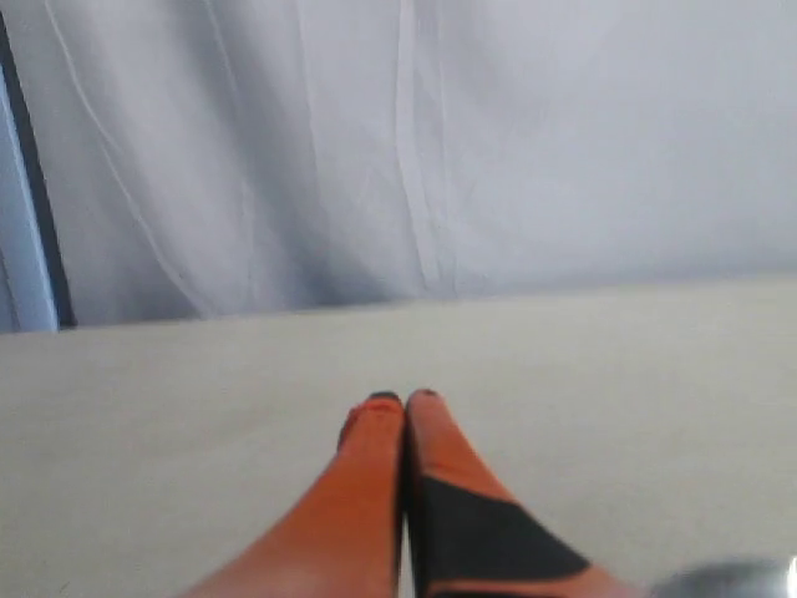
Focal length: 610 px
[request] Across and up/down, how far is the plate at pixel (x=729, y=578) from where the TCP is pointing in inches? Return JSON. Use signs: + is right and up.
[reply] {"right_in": 7.4, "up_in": -8.5}
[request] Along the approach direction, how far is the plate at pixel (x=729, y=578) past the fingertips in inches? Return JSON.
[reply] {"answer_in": 6.6}
